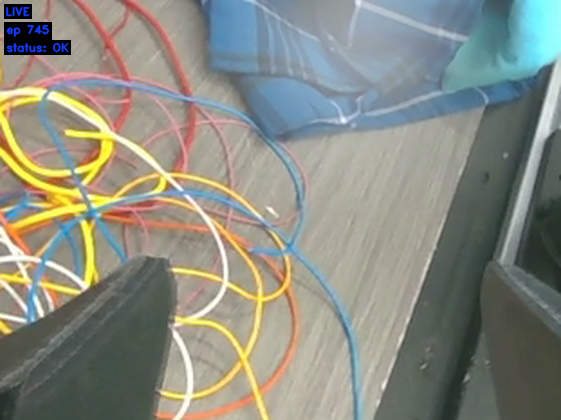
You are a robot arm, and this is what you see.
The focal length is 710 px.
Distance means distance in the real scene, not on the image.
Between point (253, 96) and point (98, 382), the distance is 327 mm.
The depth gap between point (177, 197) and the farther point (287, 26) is 62 mm.
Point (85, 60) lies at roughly 402 mm from the camera.
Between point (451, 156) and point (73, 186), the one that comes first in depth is point (73, 186).
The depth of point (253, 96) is 417 mm.
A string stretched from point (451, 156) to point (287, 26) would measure 139 mm.
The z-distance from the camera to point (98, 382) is 103 mm.
